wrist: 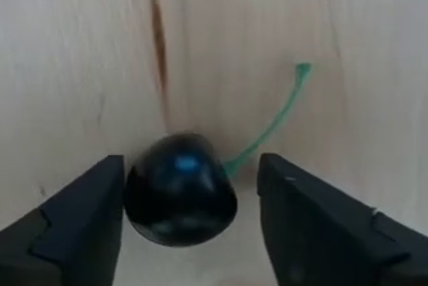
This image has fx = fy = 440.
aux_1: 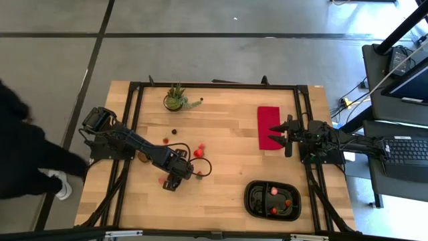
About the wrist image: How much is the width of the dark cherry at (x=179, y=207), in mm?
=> I'd say 25mm.
